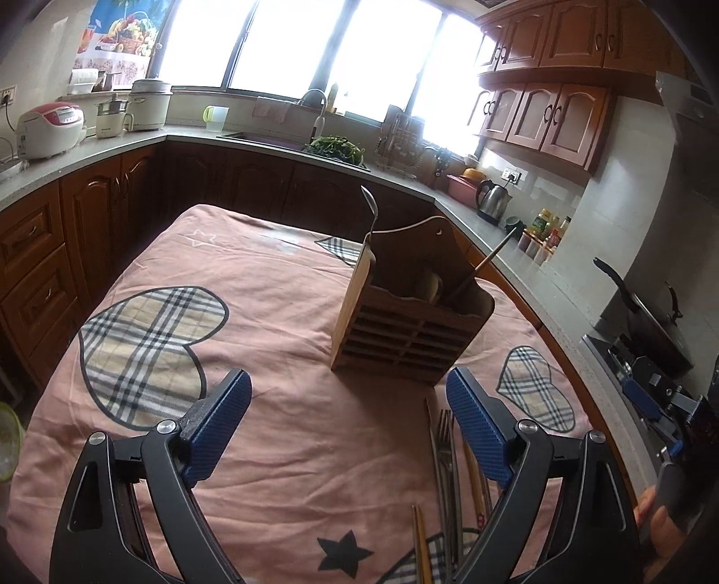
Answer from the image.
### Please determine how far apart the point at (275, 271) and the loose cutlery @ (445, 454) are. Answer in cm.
34.7 cm

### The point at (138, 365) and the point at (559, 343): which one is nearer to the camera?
the point at (138, 365)

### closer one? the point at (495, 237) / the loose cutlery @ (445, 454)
the loose cutlery @ (445, 454)

